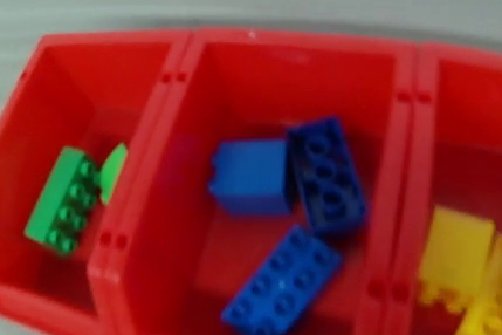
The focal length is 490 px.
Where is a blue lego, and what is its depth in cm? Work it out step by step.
Pixel: (252, 184)
Edges: (213, 177), (291, 177)
Size in the image = 291 - 213 = 78 px
True size: about 4.2 cm
Depth = focal length * true size / size in the image = 490 * 4.2 / 78 = 26.4 cm
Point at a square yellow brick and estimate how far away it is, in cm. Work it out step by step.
Pixel: (459, 241)
Edges: (443, 303), (466, 215)
Size in the image = sqrt((466 - 443)^2 + (303 - 215)^2) = 91 px
True size: about 4.5 cm
Depth = focal length * true size / size in the image = 490 * 4.5 / 91 = 24.2 cm
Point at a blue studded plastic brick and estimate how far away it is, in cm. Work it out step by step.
Pixel: (270, 302)
Edges: (259, 269), (305, 308)
Size in the image = sqrt((305 - 259)^2 + (308 - 269)^2) = 60 px
True size: about 3.1 cm
Depth = focal length * true size / size in the image = 490 * 3.1 / 60 = 25.3 cm
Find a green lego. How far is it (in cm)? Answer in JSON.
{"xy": [66, 202], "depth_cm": 27.7}
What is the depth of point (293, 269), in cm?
24.9
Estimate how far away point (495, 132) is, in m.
0.265
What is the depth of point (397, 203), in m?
0.197
